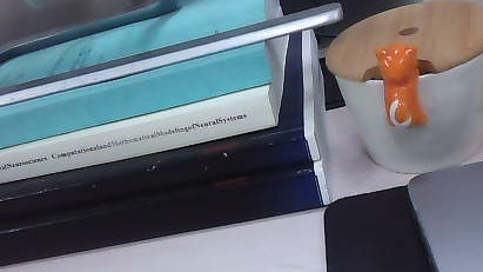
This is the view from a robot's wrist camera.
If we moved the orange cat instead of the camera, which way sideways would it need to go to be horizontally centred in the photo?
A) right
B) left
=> B
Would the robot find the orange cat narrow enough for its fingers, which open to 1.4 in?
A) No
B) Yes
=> B
